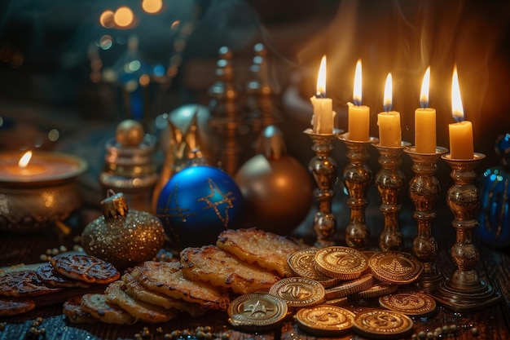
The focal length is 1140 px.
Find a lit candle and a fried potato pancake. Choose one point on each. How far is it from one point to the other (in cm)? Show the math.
Lit candle: at (460, 126), depth ≈ 76.2 cm
Fried potato pancake: at (225, 270), depth ≈ 78.5 cm
Gap across the image ≈ 18.6 cm
Depth gap = 78.5 − 76.2 = 2.3 cm
Distance = √(gap across the image² + depth gap²) = √(18.6² + 2.3²) = 18.7 cm
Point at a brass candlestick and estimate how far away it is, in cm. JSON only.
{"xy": [463, 247], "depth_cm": 78.5}
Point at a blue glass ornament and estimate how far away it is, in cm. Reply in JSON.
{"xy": [199, 205], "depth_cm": 87.3}
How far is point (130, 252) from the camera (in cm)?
83.7
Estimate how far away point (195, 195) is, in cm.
87.4
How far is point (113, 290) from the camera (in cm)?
77.8
